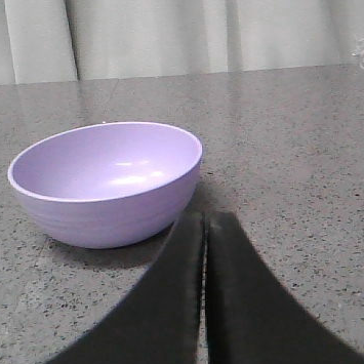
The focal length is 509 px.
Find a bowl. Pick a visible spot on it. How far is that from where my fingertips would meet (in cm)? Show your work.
Where the fingertips would meet: at (207, 251), depth ~ 12.0 cm
Bowl: at (107, 182), depth ~ 40.6 cm
Ahead = object depth - fingertip depth = 40.6 - 12.0 = 28.6 cm
Right of the fingertips ~ -7.9 cm
Down from the fingertips ~ 1.6 cm
Straight-line distance = sqrt(ahead**2 + right**2 + down**2) = sqrt(28.6**2 + (-7.9)**2 + 1.6**2) = 29.7 cm
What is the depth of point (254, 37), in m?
0.800
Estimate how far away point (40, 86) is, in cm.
77.2
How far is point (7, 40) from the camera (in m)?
0.777
